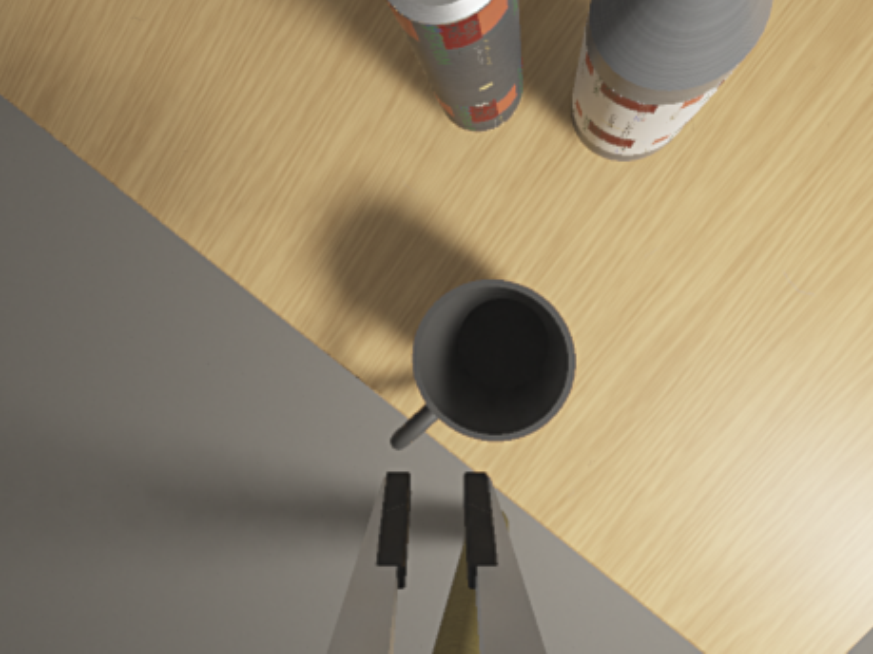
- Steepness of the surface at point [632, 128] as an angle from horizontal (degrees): 90 deg
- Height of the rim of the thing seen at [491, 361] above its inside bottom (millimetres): 79 millimetres
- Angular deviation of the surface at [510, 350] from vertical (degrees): 90 deg
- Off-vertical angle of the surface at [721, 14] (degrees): 34 deg
